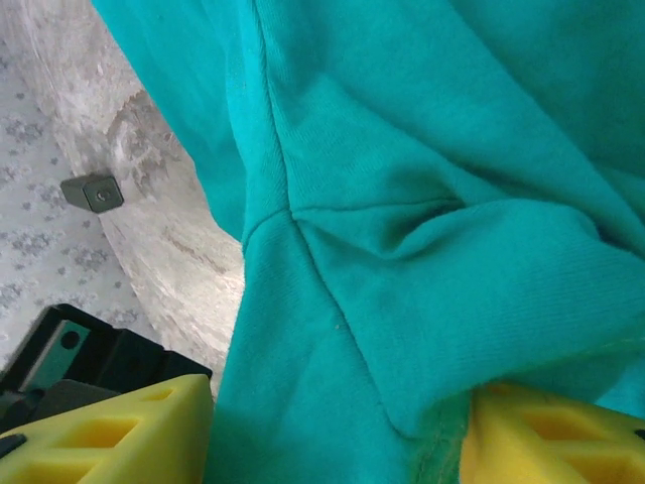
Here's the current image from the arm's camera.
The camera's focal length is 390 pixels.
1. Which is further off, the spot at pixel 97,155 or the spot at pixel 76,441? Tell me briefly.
The spot at pixel 97,155 is more distant.
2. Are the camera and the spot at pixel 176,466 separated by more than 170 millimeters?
No.
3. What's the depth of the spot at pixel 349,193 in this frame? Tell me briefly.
Approximately 83 millimeters.
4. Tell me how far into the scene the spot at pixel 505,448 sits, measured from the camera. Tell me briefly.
64 millimeters, roughly.
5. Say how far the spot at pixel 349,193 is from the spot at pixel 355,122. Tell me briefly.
roughly 16 millimeters
